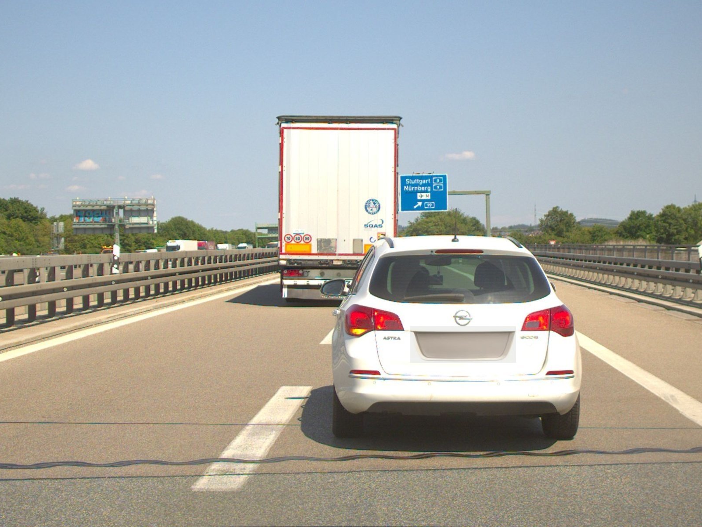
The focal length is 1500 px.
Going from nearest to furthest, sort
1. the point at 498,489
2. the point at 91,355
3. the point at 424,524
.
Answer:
the point at 424,524 < the point at 498,489 < the point at 91,355

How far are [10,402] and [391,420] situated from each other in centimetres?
503

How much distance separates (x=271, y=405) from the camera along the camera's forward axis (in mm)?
13187

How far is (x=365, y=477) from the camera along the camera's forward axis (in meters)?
9.36

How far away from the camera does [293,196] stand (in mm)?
31272

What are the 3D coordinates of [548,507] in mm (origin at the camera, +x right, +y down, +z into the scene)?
(1118, 1373, 8553)

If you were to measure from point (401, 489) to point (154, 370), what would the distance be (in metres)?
7.98

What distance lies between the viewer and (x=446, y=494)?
347 inches

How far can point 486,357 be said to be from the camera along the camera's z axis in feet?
31.0

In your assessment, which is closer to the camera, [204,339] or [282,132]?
[204,339]

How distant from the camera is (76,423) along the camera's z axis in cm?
1207

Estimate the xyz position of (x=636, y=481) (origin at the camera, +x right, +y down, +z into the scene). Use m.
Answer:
(1.76, 1.33, 9.25)

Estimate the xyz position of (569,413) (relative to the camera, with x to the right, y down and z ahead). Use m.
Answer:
(1.37, 0.93, 9.41)

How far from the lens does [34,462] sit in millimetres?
9971

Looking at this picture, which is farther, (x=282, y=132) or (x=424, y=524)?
(x=282, y=132)

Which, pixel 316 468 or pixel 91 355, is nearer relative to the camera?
pixel 316 468

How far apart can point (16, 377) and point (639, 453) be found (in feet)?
24.9

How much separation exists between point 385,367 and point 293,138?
71.2 feet

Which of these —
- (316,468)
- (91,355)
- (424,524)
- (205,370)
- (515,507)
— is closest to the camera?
(424,524)

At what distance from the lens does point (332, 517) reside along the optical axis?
7.90m

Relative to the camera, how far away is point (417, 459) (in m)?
10.1

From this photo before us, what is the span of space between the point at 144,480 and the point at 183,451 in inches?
53.7

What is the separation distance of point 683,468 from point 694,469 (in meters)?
0.07
